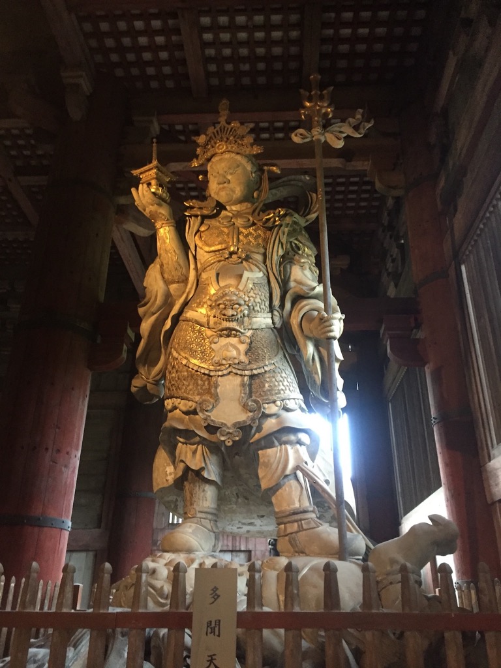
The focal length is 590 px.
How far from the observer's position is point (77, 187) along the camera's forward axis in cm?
430

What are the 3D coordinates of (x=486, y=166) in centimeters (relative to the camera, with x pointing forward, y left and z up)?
(311, -125, 89)

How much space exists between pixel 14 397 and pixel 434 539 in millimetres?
2713

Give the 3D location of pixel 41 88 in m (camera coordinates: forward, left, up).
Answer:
(4.97, 1.77, 2.08)

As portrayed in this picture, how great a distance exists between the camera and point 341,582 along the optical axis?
6.46 feet

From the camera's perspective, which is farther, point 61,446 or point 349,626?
point 61,446

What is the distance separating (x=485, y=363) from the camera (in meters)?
3.33

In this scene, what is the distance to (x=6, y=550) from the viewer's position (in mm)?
3348

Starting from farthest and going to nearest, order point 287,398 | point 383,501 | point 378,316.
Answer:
point 383,501, point 378,316, point 287,398

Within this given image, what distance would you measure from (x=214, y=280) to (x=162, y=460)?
0.90 metres

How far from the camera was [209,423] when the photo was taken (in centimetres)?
259

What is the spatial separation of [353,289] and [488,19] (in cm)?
371

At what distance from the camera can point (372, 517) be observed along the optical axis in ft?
19.4

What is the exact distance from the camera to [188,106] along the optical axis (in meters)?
4.78

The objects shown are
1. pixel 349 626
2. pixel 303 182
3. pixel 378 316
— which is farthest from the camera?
pixel 378 316

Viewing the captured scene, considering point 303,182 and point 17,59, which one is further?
point 17,59

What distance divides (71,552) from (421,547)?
16.5 feet

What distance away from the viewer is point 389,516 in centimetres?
592

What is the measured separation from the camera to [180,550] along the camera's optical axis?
236 centimetres

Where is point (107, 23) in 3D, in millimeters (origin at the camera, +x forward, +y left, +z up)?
(4363, 1060, 2306)

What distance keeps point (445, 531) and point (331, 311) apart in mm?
1050

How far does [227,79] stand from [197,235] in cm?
226

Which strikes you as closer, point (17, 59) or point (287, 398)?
point (287, 398)
